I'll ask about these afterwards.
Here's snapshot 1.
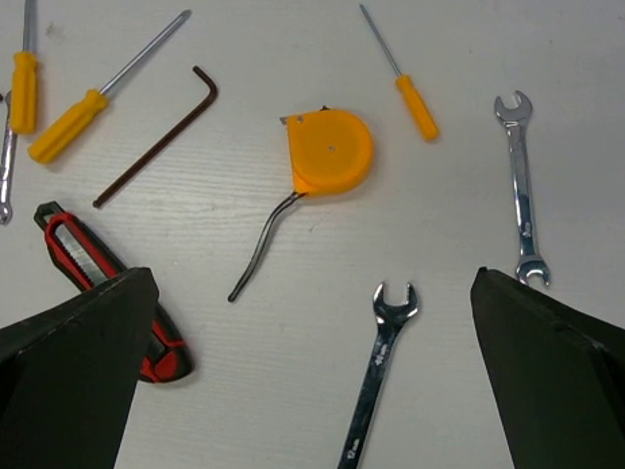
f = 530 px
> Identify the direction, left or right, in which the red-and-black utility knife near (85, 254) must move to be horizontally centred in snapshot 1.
right
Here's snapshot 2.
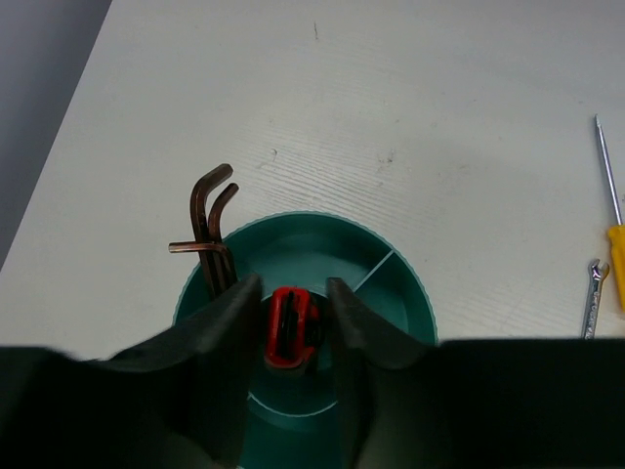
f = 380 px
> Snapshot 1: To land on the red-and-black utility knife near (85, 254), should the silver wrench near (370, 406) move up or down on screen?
up
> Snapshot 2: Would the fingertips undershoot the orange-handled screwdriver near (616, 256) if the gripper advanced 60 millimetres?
Yes
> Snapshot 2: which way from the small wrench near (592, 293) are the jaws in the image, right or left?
left
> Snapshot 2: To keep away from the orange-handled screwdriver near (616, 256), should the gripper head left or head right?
left
